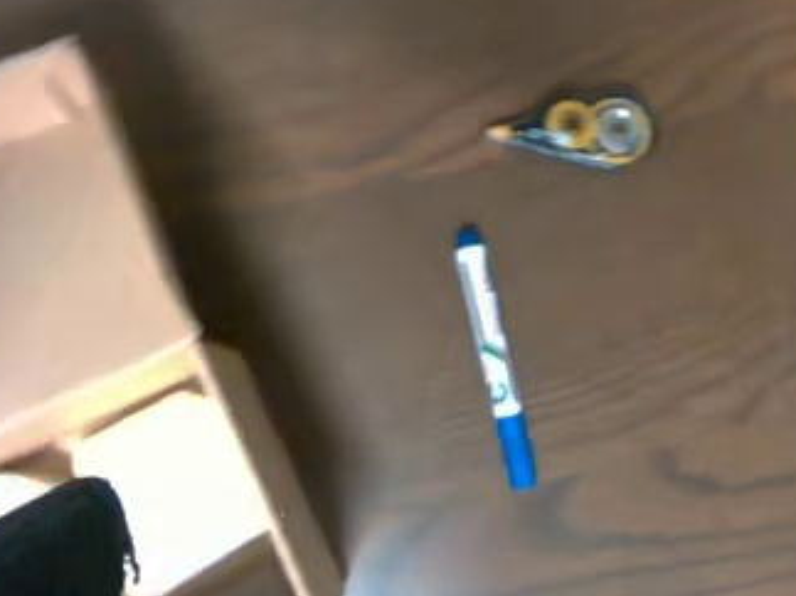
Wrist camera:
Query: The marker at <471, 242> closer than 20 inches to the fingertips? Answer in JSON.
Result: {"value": true}
